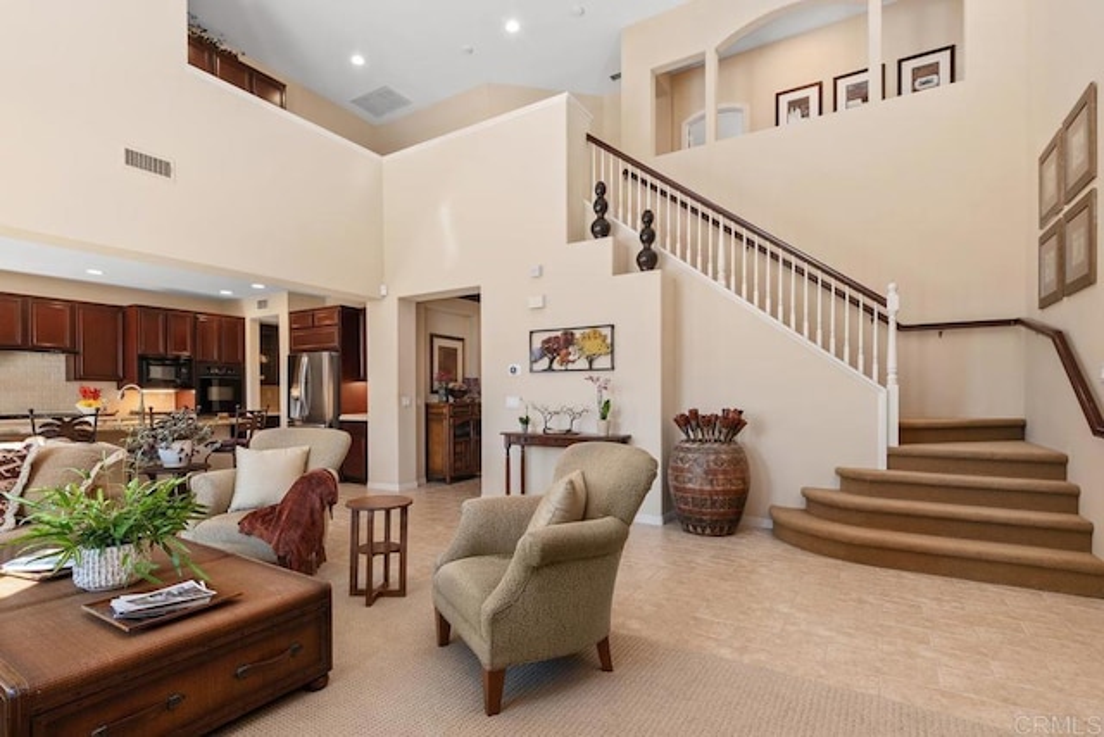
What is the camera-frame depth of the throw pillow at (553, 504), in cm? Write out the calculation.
Edge pixels: (581, 471), (527, 531)
Actual size parallel to the image plane ≈ 33.8 cm
Size in the image = √((581 - 527)² + (531 - 471)²) = 81 px
Focal length ≈ 550 px
Distance from the camera = focal length · actual size / size in the image = 550 · 33.8 / 81 = 229.5 cm
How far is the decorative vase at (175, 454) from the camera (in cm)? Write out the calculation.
Edge pixels: (157, 453), (193, 453)
Actual size parallel to the image plane ≈ 27.6 cm
Size in the image = 193 - 157 = 36 px
Distance from the camera = focal length · actual size / size in the image = 550 · 27.6 / 36 = 421.7 cm
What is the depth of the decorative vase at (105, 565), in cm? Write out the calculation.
Edge pixels: (71, 570), (149, 562)
Actual size parallel to the image plane ≈ 30.4 cm
Size in the image = √((149 - 71)² + (570 - 562)²) = 78 px
Distance from the camera = focal length · actual size / size in the image = 550 · 30.4 / 78 = 214.4 cm
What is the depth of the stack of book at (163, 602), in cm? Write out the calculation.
Edge pixels: (111, 612), (214, 590)
Actual size parallel to the image plane ≈ 37.8 cm
Size in the image = √((214 - 111)² + (612 - 590)²) = 105 px
Distance from the camera = focal length · actual size / size in the image = 550 · 37.8 / 105 = 198.0 cm
